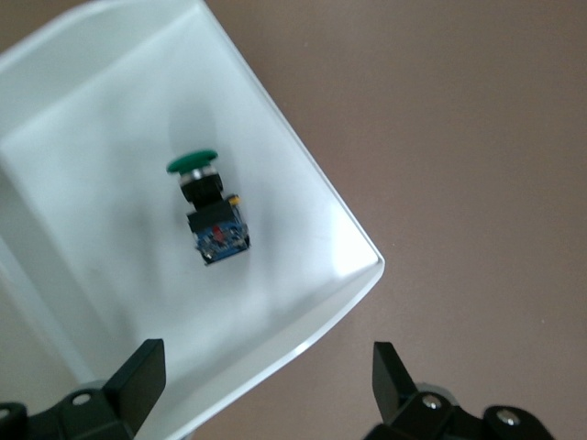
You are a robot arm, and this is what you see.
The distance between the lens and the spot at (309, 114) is 35.0 cm.
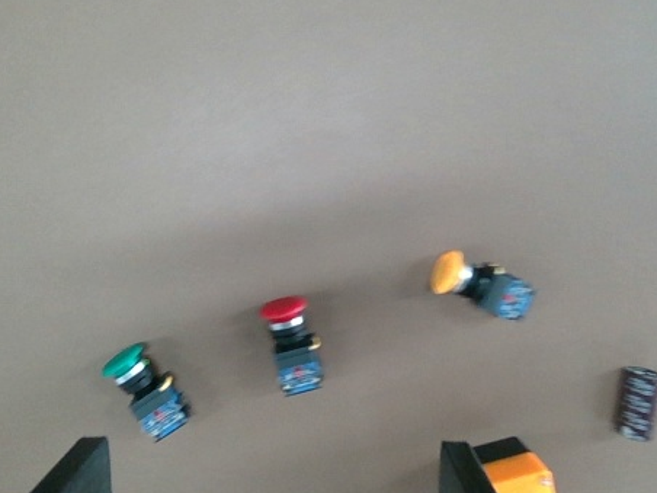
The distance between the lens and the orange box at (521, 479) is 47.2 cm.
